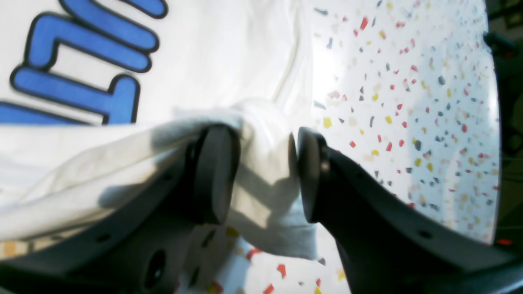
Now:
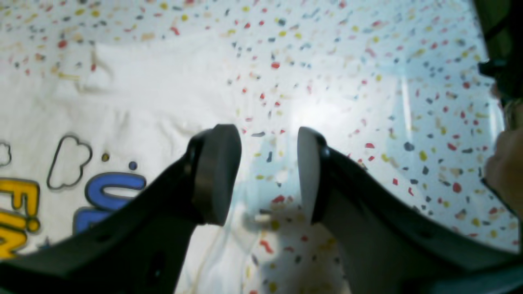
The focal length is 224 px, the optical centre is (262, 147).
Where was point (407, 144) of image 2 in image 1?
[440, 78]
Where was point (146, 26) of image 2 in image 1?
out of view
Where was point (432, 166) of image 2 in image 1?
[453, 104]
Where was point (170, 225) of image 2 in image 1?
on the gripper
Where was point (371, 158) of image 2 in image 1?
[414, 81]
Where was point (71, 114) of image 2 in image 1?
out of view
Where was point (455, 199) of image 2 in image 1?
[462, 137]
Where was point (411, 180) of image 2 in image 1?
[438, 112]
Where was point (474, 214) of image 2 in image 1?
[470, 153]
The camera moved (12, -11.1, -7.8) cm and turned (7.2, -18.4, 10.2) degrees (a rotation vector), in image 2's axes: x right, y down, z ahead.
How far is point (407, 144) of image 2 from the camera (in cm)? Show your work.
In image 1: (440, 78)
Lens distortion: small
With the camera's turn undone = (440, 78) rotated by (-7.2, 18.4, -10.2) degrees = (567, 39)
Disparity in x = 567 - 407 = 160 px
Pixels from centre = 567 - 262 = 305 px
Depth = (focal length · move right - pixels from centre · move ahead) / disparity = (224 · 12 - 305 · (-7.8)) / 160 = (2688 - (-2379)) / 160 = 5067 / 160 = 31.7 cm
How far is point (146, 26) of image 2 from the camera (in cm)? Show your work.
In image 1: out of view, so can't triangulate
Estimated depth ≈ 31.7 cm
